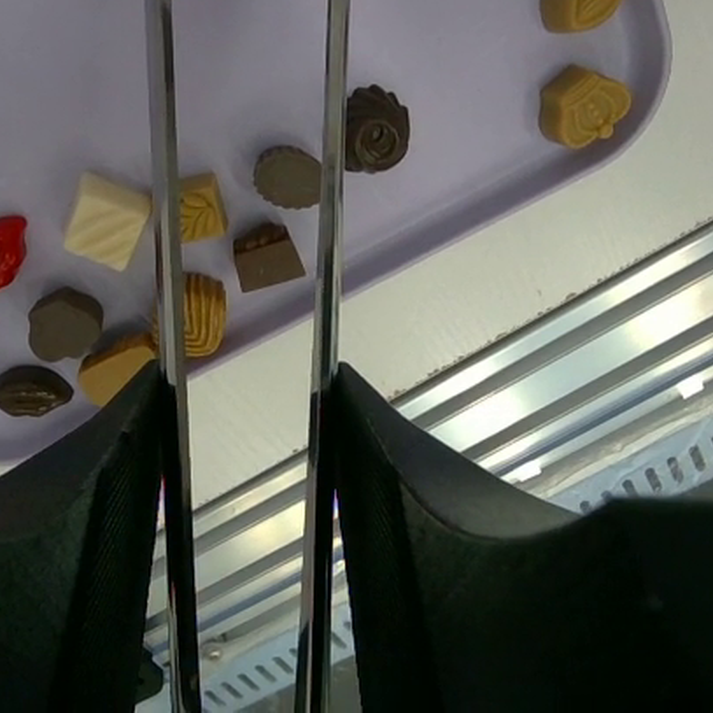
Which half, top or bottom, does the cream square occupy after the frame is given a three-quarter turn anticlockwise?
top

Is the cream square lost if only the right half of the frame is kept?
yes

